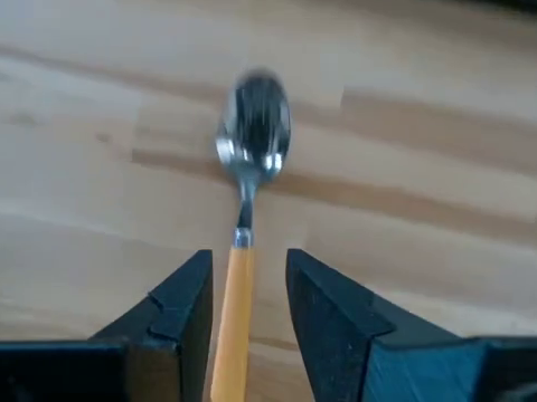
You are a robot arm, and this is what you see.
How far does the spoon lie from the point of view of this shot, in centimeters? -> 20.2cm
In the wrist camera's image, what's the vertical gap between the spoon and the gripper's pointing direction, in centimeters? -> up 2.0cm
